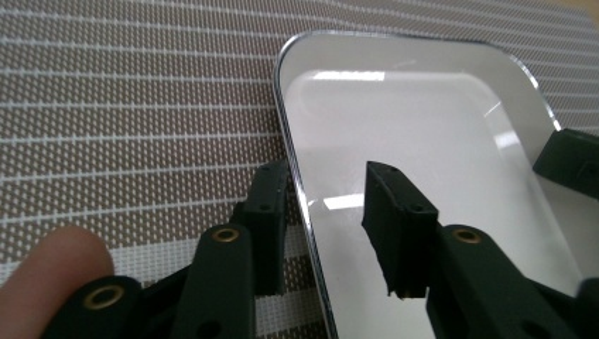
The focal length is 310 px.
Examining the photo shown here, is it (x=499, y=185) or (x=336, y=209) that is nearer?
(x=336, y=209)

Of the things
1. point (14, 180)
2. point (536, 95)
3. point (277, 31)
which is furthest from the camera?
point (536, 95)

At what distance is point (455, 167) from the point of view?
0.15 meters

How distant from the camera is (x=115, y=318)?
0.157 feet

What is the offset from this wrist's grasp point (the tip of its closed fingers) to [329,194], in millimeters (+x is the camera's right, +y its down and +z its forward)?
(2, 4, 15)

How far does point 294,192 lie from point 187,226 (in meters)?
0.04

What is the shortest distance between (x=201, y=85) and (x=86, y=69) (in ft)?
0.13

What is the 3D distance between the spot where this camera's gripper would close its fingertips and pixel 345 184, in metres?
0.02

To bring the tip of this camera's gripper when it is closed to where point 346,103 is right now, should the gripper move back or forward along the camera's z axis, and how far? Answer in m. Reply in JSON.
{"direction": "forward", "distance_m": 0.034}

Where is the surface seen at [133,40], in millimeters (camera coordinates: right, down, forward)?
(-67, -52, 123)

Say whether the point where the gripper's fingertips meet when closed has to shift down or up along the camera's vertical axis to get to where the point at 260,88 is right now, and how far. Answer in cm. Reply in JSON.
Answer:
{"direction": "up", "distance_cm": 4.2}

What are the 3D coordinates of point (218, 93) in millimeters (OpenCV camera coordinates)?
(-33, -31, 126)

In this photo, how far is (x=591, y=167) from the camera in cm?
14.7

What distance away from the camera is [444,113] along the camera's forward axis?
16.6 centimetres

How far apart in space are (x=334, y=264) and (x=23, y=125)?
118 mm

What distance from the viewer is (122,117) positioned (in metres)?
0.11

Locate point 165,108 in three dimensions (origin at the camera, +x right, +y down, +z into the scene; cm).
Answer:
(-5.1, -2.3, 11.7)

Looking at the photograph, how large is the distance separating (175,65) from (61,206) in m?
0.07

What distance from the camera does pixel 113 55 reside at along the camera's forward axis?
0.12 metres

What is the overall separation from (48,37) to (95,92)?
1.09 inches

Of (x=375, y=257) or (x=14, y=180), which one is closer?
(x=14, y=180)

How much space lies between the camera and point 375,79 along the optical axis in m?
0.16

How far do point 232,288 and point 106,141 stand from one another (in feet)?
0.27

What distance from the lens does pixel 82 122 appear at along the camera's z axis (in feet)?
0.35

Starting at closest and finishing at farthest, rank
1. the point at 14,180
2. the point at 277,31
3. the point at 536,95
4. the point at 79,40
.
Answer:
the point at 14,180, the point at 79,40, the point at 277,31, the point at 536,95

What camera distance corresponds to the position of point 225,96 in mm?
127

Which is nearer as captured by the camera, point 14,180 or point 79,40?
point 14,180
